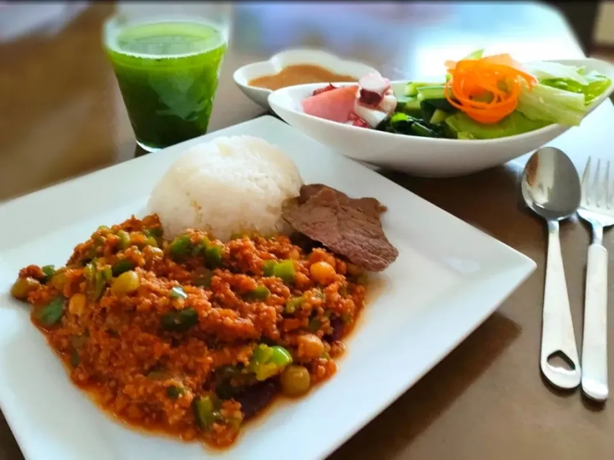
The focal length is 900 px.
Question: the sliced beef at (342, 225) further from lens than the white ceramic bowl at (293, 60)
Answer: nope

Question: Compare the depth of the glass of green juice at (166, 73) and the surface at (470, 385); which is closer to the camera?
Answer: the surface at (470, 385)

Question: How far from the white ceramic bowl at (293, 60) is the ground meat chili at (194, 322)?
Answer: about 32.8 centimetres

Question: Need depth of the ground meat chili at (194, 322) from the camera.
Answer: about 45.0 centimetres

